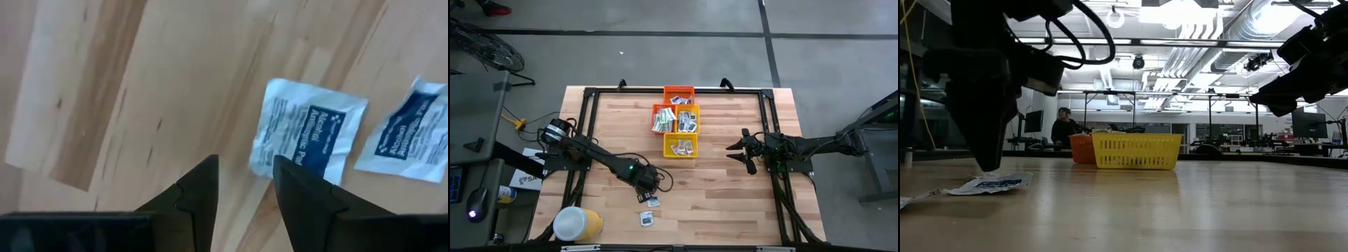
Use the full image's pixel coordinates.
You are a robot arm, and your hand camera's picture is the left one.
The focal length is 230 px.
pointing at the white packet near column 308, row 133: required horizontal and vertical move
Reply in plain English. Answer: 33mm right and 13mm up.
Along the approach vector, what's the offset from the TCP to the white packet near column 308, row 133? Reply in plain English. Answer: Looks like 13mm.
